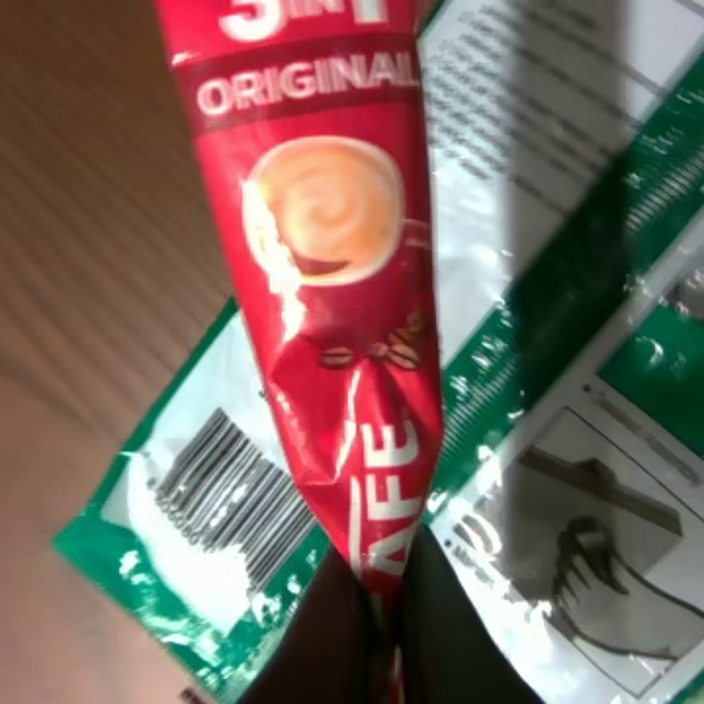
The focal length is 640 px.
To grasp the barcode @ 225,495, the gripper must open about 1.4 inches.
